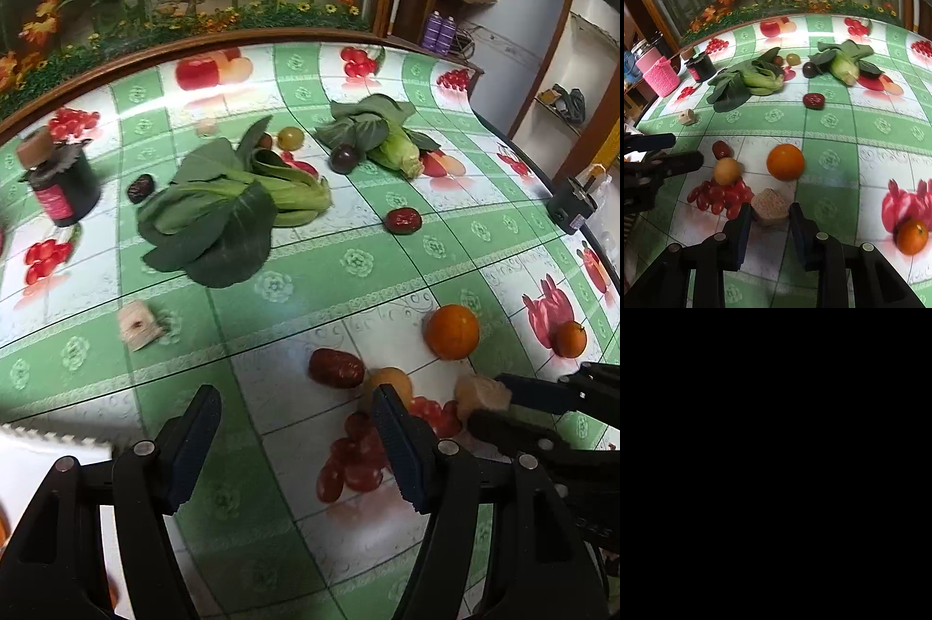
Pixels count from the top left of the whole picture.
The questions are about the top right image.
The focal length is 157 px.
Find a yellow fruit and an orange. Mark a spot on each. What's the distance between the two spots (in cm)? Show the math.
Yellow fruit: at (726, 171), depth ≈ 14.1 cm
Orange: at (785, 161), depth ≈ 12.5 cm
Difference across the image ≈ 5.3 cm
Depth difference = 14.1 − 12.5 = 1.6 cm
Total distance = √(difference across the image² + depth difference²) = √(5.3² + 1.6²) = 5.5 cm
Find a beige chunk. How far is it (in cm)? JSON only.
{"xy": [769, 206], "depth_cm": 11.7}
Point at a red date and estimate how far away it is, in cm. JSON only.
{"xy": [721, 149], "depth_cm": 16.3}
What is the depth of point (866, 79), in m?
0.188
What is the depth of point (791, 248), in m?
0.117
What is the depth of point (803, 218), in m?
0.095
